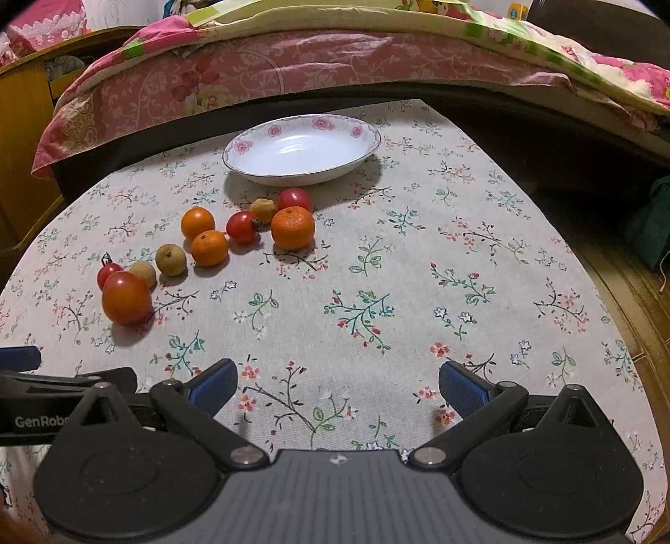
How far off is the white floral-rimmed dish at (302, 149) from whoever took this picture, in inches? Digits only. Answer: 14.4
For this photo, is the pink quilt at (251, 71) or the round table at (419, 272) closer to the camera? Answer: round table
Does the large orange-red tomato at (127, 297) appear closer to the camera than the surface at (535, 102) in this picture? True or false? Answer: true
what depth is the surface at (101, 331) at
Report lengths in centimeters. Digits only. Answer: 20.0
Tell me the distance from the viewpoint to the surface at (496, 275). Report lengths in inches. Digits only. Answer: 8.8
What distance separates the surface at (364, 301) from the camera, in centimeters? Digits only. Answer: 21.6
